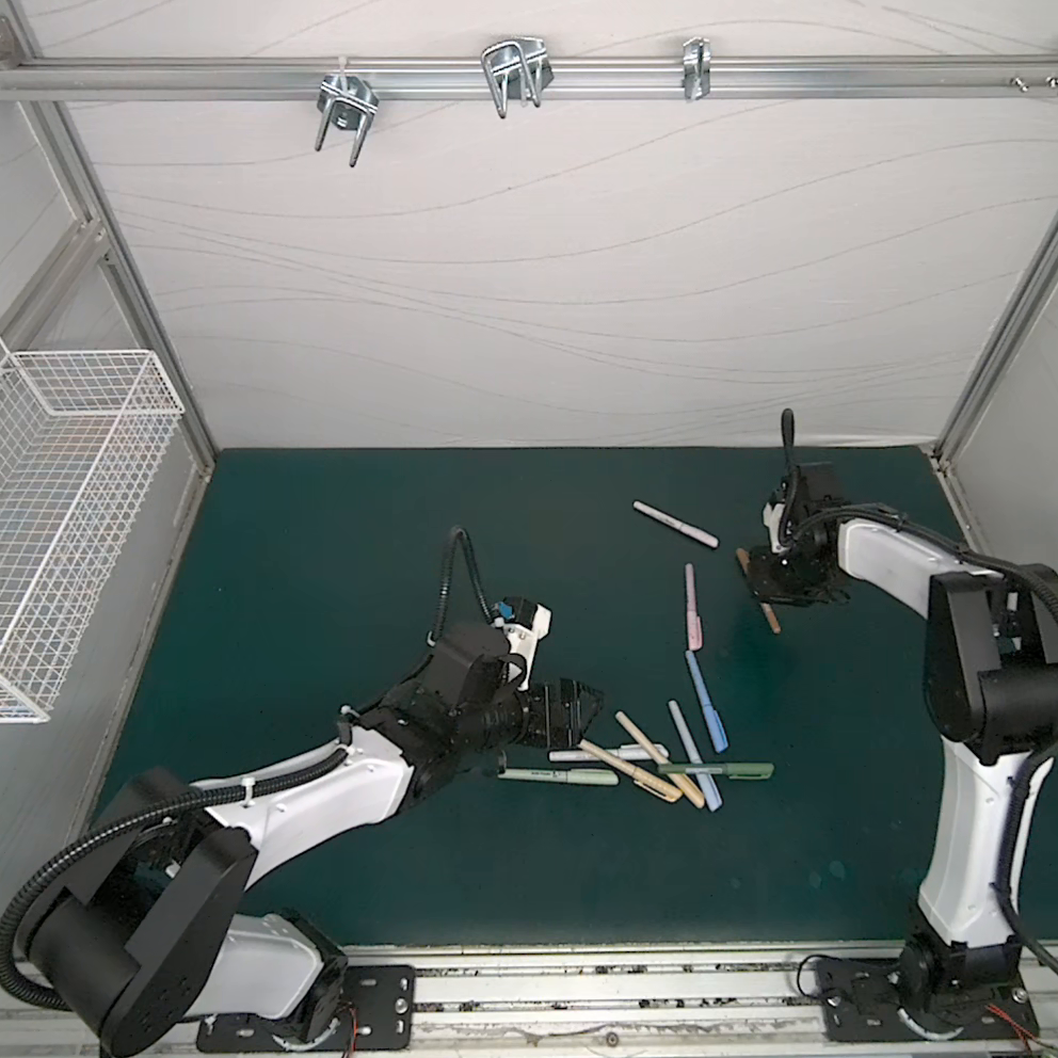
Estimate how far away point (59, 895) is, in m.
0.44
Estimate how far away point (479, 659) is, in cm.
67.1
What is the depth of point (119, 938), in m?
0.43
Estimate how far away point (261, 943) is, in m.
0.57
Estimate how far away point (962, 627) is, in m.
0.58
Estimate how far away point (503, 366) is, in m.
1.14
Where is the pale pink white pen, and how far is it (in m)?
(673, 523), 1.153 m
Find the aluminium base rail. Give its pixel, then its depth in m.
(708, 1003), 0.770 m
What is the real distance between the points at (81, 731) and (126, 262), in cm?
58.3
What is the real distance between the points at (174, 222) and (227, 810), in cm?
78.5
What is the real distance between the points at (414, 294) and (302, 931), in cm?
76.8
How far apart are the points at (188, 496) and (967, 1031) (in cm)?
119.7
